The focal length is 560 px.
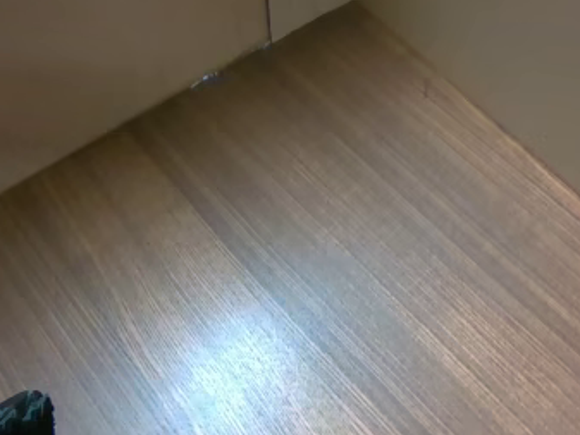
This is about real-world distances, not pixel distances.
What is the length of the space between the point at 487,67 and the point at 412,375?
0.932 ft

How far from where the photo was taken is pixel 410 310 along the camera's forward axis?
0.446 meters

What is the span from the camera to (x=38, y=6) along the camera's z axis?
1.416ft

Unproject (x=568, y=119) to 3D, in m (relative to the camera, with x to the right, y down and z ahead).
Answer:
(0.233, -0.082, 0.450)

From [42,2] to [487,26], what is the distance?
0.359 m

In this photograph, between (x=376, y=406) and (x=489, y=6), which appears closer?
(x=376, y=406)

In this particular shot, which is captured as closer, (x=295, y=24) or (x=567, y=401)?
(x=567, y=401)

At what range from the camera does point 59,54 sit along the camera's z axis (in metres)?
0.470

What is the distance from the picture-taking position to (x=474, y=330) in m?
0.434

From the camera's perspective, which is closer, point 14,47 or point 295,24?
point 14,47

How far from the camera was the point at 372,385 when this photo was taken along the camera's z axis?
41.8cm

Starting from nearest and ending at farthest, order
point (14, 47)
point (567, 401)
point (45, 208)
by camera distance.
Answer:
point (567, 401) → point (14, 47) → point (45, 208)

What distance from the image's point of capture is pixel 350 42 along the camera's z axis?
23.59 inches

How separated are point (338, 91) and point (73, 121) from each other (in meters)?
0.252

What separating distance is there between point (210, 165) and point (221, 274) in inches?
4.40

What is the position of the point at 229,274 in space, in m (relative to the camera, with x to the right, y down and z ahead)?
(-0.049, 0.048, 0.472)

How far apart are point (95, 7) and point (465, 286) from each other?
376 mm

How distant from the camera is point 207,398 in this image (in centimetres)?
42.2

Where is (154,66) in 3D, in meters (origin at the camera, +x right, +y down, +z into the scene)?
(-0.126, -0.142, 0.537)

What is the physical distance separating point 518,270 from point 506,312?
0.040 metres

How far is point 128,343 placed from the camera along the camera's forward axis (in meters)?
0.448

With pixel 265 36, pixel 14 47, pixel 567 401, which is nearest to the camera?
pixel 567 401

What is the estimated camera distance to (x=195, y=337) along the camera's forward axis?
0.446 m
